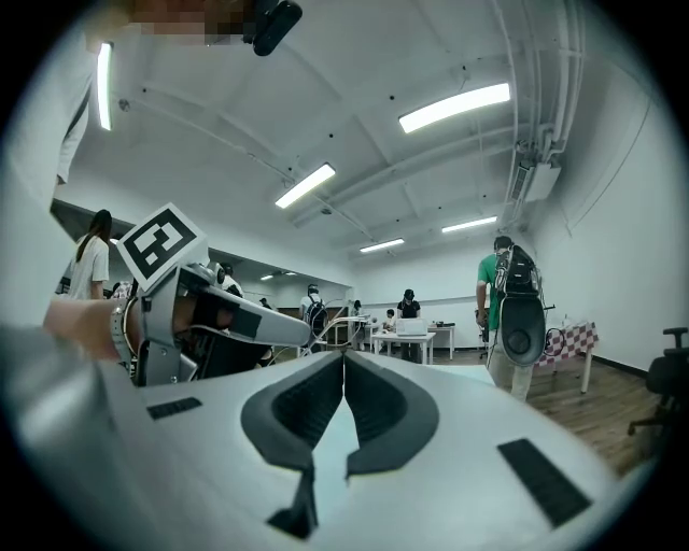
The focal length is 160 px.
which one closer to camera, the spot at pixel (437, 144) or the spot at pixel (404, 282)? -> spot at pixel (437, 144)
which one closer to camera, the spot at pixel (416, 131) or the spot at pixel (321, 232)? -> spot at pixel (416, 131)
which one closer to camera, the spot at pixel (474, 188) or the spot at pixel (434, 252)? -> spot at pixel (474, 188)
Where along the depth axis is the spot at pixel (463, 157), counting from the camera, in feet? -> 6.2
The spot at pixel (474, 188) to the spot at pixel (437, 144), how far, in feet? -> 4.5
